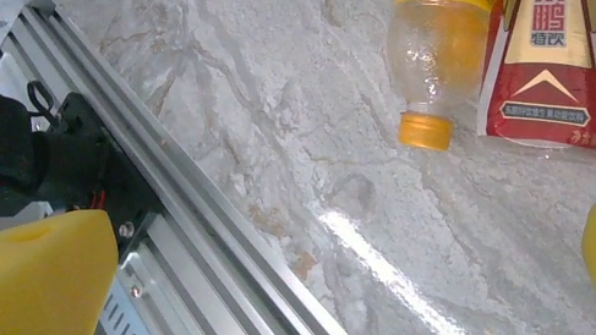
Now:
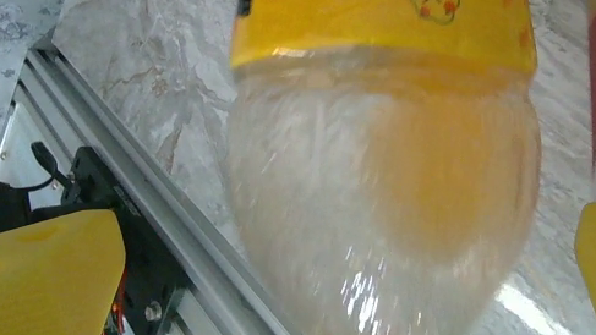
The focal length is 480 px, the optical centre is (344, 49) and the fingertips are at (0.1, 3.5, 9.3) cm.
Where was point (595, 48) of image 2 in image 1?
[492, 18]
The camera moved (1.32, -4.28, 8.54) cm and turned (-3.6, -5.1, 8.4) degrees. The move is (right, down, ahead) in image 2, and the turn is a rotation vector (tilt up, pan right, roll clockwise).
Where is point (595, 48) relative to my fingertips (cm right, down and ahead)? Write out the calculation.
Same point in image 1: (492, 18)
Lens distortion: small
Corrected for the turn = (492, 18) rotated by (3.6, 5.1, -8.4) degrees = (533, -39)
Parallax in y = -39 − 48 = -87 px
Pixels from centre = -39 − 49 = -88 px
Depth = (focal length × move down − pixels from centre × move ahead) / parallax = (480 × (-4.28) − (-88) × 8.54) / (-87) = (-2054.4 − (-751.52)) / (-87) = -1302.88 / (-87) = 15.0 cm
Right of the camera = (x − centre x) × depth / focal length = (595 − 344) × 15.0 / 480 = 7.8 cm
Down from the camera = (y − centre y) × depth / focal length = (48 − 49) × 15.0 / 480 = 0.0 cm
Offset = (right, down, depth) − fingertips = (7.8, 0.0, 15.0) − (0.1, 3.5, 9.3) = (7.7, -3.5, 5.7) cm
Would the fingertips close on that exact spot? no
